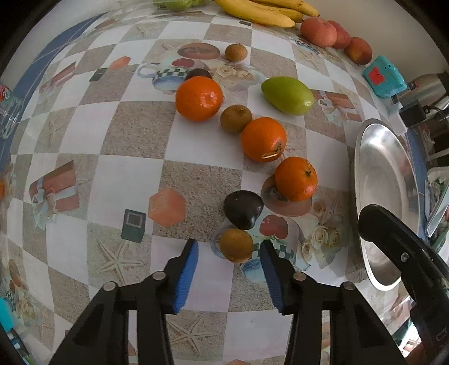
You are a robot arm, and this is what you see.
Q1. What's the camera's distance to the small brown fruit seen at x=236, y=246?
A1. 11.5 centimeters

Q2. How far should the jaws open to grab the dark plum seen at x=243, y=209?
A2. 2.7 centimeters

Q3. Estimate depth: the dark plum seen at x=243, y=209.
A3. 11.8 centimeters

